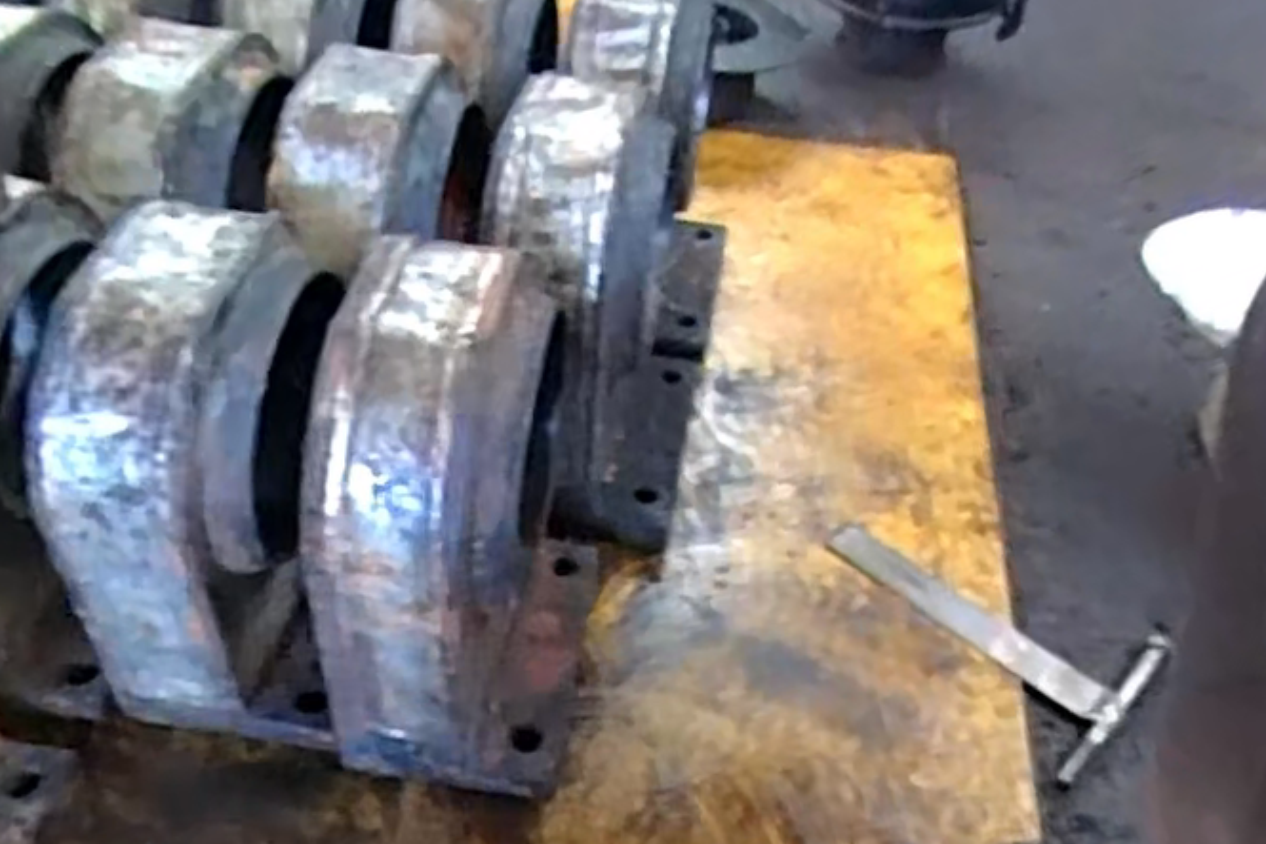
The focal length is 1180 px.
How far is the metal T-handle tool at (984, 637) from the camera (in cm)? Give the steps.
Opposite edges: (838, 527), (1078, 779)
Actual size across the view ~ 25.9 cm
Size in the image = sqrt((1078 - 838)**2 + (779 - 527)**2) = 348 px
Depth = focal length * actual size / size in the image = 1180 * 25.9 / 348 = 87.8 cm
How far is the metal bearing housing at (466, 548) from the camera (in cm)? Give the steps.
Opposite edges: (456, 242), (456, 787)
Actual size across the view ~ 32.6 cm
Size in the image = 787 - 242 = 545 px
Depth = focal length * actual size / size in the image = 1180 * 32.6 / 545 = 70.6 cm
